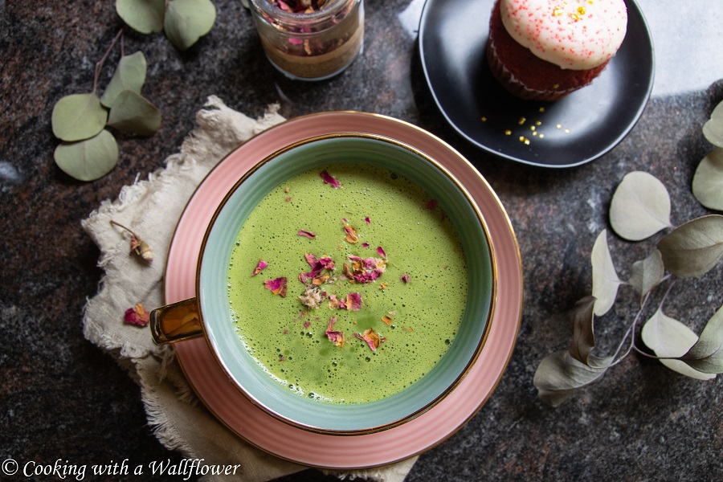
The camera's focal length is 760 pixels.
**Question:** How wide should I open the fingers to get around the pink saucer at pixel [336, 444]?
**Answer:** 5.9 inches

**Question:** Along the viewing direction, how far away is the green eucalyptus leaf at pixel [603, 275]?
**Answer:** 13.1 inches

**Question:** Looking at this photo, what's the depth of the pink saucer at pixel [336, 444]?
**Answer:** 12.6 inches

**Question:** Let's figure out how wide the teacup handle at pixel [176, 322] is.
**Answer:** 0.8 inches

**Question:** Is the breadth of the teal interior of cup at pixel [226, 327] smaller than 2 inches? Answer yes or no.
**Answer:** no

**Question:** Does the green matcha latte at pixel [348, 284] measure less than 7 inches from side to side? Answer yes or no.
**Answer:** yes

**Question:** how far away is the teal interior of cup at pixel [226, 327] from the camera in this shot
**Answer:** 12.0 inches

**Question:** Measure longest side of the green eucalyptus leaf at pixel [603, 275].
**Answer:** 1.4 inches

